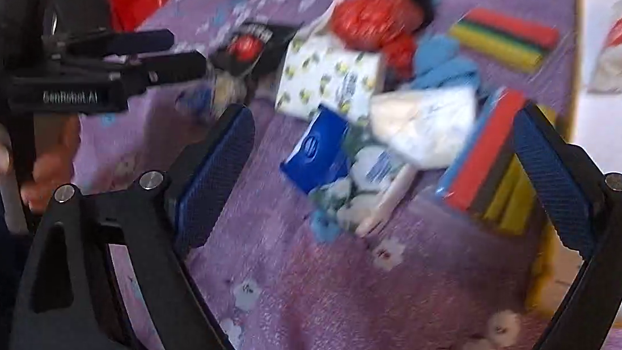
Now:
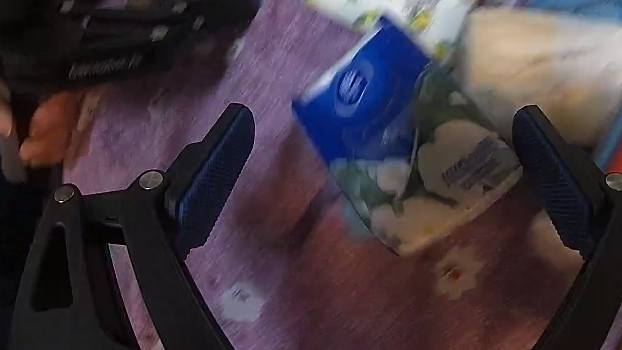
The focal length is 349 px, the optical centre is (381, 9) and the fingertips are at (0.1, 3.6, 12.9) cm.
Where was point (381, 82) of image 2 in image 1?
[326, 138]
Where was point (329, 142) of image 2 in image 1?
[303, 181]
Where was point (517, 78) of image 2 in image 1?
[401, 131]
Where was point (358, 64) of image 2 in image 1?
[312, 134]
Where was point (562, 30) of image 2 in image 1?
[426, 98]
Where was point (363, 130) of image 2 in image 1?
[321, 168]
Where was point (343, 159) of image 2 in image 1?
[314, 189]
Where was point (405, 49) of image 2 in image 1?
[338, 120]
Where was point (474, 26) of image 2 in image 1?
[374, 105]
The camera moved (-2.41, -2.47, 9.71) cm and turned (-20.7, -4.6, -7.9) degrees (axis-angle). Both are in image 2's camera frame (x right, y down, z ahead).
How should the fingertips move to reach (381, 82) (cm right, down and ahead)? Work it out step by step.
Match in image 1: (326, 138)
Lens distortion: too large to triangulate
Depth by eye ≈ 11.6 cm
Right of the camera = (x − centre x) × depth / focal length = (381 − 381) × 11.6 / 349 = 0.0 cm
Down from the camera = (y − centre y) × depth / focal length = (82 − 9) × 11.6 / 349 = 2.4 cm
Offset = (right, down, depth) − fingertips = (0.0, 2.4, 11.6) − (0.1, 3.6, 12.9) = (-0.1, -1.2, -1.3) cm
If I closed now, would that point be between the fingertips? maybe
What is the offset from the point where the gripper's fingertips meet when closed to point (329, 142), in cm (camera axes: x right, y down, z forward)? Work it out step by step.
Match in image 1: (303, 181)
Lens distortion: too large to triangulate
Depth by eye ≈ 11.6 cm
Right of the camera ≈ -1.8 cm
Down from the camera ≈ 4.7 cm
Offset = (right, down, depth) − fingertips = (-1.8, 4.7, 11.6) − (0.1, 3.6, 12.9) = (-1.9, 1.1, -1.3) cm
If I closed now, would that point be between the fingertips? yes
